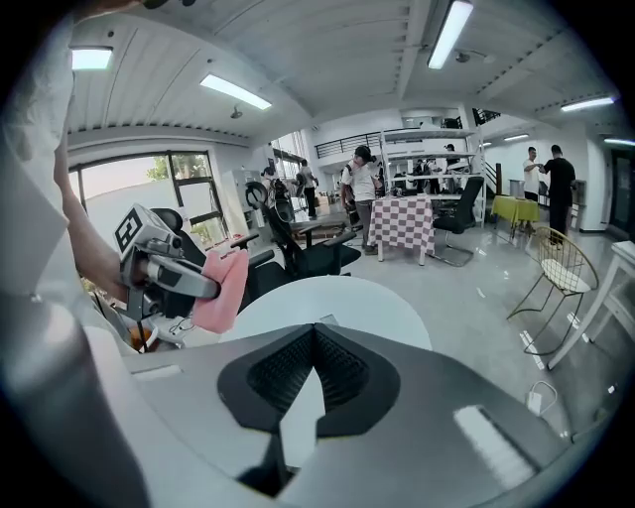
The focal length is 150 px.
Depth-wise, the spot at pixel 392,327 exceeds the cloth at pixel 226,288 by 11 centimetres.
From the cloth at pixel 226,288 to the spot at pixel 273,153 it is 450 centimetres.
The range from the camera to the spot at pixel 213,246 is 266 centimetres.
In camera coordinates, the spot at pixel 209,234 has a depth of 265 centimetres.
In the depth comparison of the spot at pixel 273,153 and the spot at pixel 235,230, the closer one is the spot at pixel 235,230.
The spot at pixel 321,293 is at a depth of 46 centimetres.
